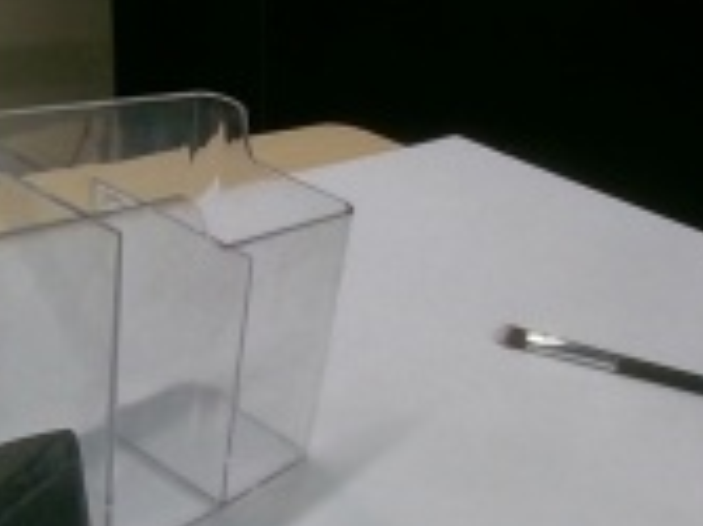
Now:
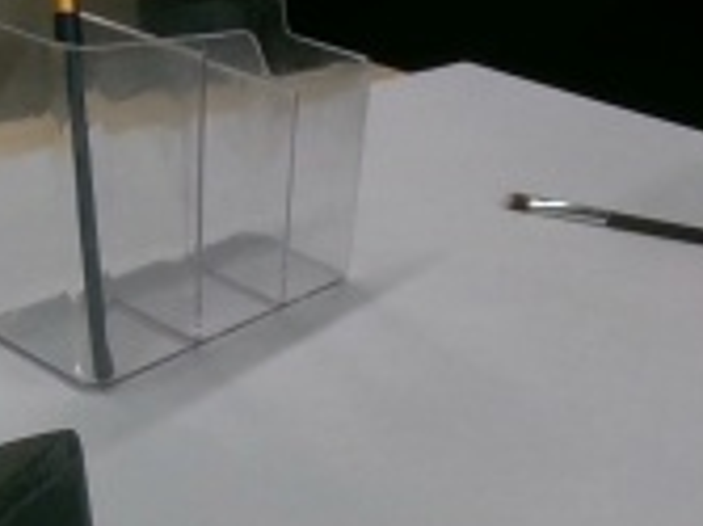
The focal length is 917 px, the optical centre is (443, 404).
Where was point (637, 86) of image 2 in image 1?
[630, 151]
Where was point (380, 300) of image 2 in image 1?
[347, 491]
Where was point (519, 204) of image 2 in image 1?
[516, 339]
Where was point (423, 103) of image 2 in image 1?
[408, 186]
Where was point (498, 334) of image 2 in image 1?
out of view
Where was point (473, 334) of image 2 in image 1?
out of view
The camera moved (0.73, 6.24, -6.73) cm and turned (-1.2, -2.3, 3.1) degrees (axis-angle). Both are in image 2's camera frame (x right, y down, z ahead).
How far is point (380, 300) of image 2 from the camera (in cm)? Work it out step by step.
Same point in image 1: (347, 491)
Lens distortion: small
With the camera's turn undone = (347, 491) rotated by (1.2, 2.3, -3.1) degrees = (388, 475)
Shift in y = 475 − 300 = 175 px
Pixels from centre = 475 − 404 = 71 px
Depth = (focal length × move down − pixels from centre × move ahead) ÷ shift = (917 × 6.24 − 71 × (-6.73)) ÷ 175 = (5722.08 − (-477.83)) ÷ 175 = 6199.91 ÷ 175 = 35.4 cm
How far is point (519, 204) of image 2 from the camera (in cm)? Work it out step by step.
Same point in image 1: (516, 339)
Lens distortion: small
With the camera's turn undone = (516, 339) rotated by (1.2, 2.3, -3.1) degrees = (549, 315)
Shift in y = 315 − 204 = 111 px
Pixels from centre = 315 − 404 = -89 px
Depth = (focal length × move down − pixels from centre × move ahead) ÷ shift = (917 × 6.24 − (-89) × (-6.73)) ÷ 111 = (5722.08 − 598.97) ÷ 111 = 5123.11 ÷ 111 = 46.2 cm
